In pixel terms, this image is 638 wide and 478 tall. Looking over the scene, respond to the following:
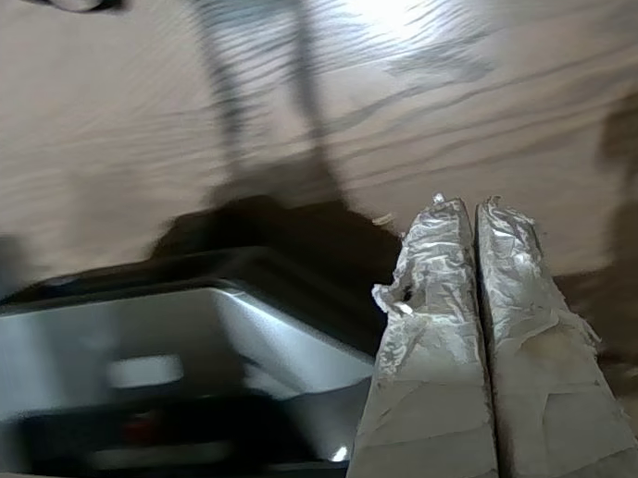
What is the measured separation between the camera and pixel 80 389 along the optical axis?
524 millimetres

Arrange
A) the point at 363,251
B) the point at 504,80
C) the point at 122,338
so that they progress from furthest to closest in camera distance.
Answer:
the point at 363,251
the point at 504,80
the point at 122,338

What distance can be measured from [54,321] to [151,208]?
0.867 feet

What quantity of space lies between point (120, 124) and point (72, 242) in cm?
17.5

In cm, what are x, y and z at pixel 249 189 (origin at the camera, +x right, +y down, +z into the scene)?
(-7.5, -5.5, 70.2)

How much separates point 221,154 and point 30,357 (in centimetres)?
28.4

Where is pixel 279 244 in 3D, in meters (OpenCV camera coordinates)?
(-0.043, 0.007, 0.713)

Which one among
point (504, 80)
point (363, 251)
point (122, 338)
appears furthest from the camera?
point (363, 251)

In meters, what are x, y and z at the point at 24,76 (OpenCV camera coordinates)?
(-0.322, -0.181, 0.732)

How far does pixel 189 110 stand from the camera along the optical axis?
2.255ft

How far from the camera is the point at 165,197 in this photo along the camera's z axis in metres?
0.74

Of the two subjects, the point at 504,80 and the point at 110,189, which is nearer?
the point at 504,80

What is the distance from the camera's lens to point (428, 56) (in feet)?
1.94

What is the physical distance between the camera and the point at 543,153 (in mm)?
592

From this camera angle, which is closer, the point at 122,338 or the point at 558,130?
the point at 122,338

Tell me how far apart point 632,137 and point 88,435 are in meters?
0.57

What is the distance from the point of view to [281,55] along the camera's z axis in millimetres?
636

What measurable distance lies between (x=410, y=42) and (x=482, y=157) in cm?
13.7

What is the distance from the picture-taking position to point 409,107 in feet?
2.02

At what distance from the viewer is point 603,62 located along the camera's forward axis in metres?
0.54

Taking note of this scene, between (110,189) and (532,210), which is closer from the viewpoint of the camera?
(532,210)

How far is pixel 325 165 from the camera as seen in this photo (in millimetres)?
666
